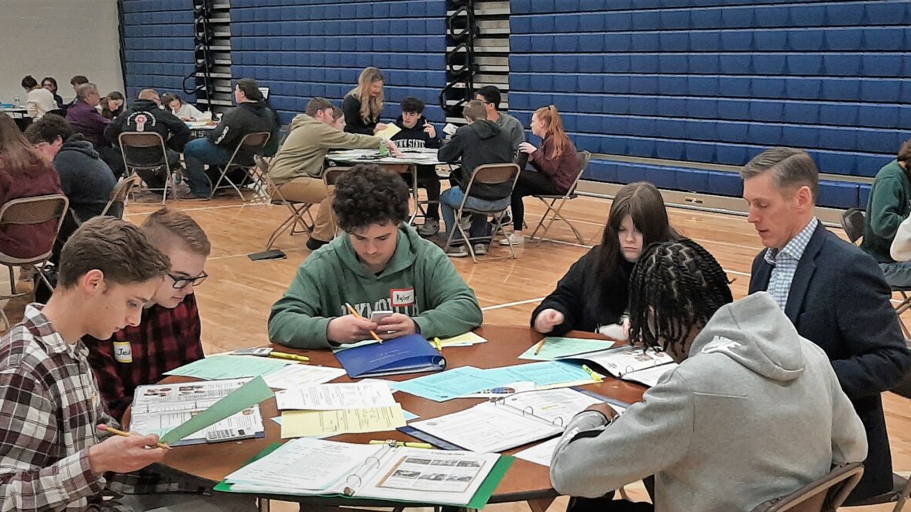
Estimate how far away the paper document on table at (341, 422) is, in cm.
246.9
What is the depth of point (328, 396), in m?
2.65
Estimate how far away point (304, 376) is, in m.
2.83
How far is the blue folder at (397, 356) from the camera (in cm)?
294.9
